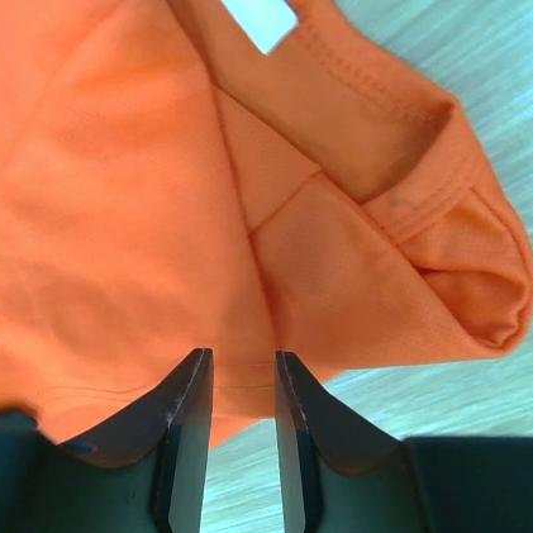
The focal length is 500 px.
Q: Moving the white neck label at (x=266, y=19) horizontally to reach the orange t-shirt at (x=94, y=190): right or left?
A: left
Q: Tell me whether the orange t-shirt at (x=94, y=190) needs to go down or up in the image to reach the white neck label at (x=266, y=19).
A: up
